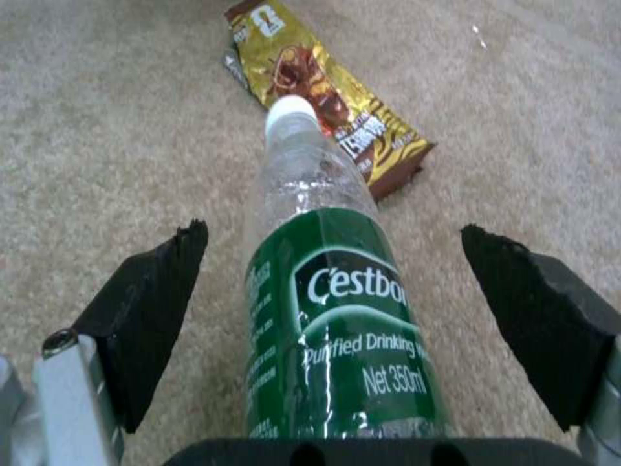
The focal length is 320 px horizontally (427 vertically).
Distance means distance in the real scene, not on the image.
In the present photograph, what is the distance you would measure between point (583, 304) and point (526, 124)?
0.243 m

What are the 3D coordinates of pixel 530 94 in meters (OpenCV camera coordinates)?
(0.212, -0.101, 0.301)

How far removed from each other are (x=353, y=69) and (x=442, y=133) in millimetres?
95

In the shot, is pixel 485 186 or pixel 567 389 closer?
pixel 567 389

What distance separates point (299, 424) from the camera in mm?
80

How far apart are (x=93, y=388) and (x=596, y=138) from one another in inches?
14.38

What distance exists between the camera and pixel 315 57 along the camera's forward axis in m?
0.272

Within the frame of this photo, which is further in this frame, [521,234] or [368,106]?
[368,106]

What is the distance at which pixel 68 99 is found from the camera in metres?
0.232

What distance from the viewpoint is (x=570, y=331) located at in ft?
0.257

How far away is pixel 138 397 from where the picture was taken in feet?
0.253

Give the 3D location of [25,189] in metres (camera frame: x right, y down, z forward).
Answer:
(-0.168, -0.019, 0.184)

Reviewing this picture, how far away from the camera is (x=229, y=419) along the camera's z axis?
0.429 feet

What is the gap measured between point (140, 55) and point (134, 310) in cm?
25.6

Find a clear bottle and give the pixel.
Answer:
(337, 310)

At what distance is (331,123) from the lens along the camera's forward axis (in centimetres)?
23.1

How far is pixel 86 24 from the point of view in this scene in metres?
0.291

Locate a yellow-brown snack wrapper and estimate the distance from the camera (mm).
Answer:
[323,97], 248 mm

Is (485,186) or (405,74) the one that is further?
(405,74)
